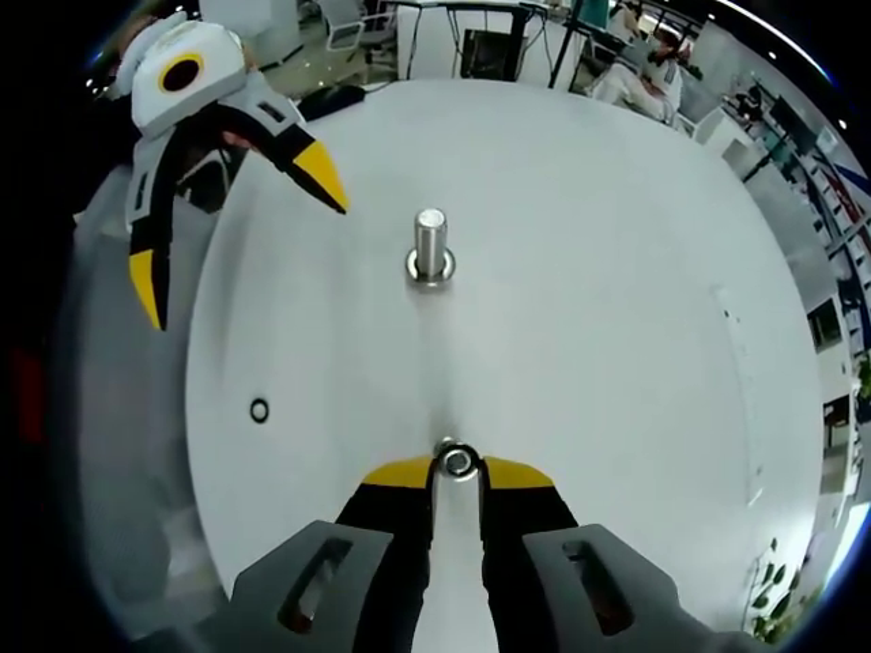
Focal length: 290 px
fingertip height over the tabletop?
0.053 m
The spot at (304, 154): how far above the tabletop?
0.098 m
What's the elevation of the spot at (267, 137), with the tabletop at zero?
0.112 m
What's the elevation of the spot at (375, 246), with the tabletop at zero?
0.000 m
